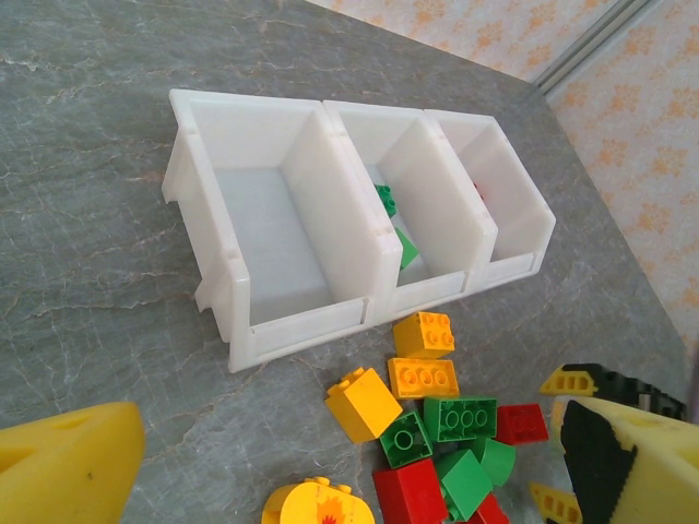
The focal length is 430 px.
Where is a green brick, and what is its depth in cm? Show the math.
Location: (406, 444)
Opposite edges: (383, 449), (425, 431)
Span in pixels = sqrt((425 - 383)^2 + (449 - 431)^2) = 46 px
Actual span ≈ 3.3 cm
Distance from the camera = focal length * actual span / span in pixels = 430 * 3.3 / 46 = 30.8 cm
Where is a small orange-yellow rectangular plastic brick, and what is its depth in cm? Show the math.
Location: (363, 404)
Opposite edges: (344, 378), (381, 432)
Span in pixels = sqrt((381 - 344)^2 + (432 - 378)^2) = 65 px
Actual span ≈ 4.4 cm
Distance from the camera = focal length * actual span / span in pixels = 430 * 4.4 / 65 = 29.1 cm
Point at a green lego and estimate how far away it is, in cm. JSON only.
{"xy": [464, 480], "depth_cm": 30.6}
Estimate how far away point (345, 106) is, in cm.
36.0
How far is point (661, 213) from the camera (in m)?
0.719
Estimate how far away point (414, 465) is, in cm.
29.1
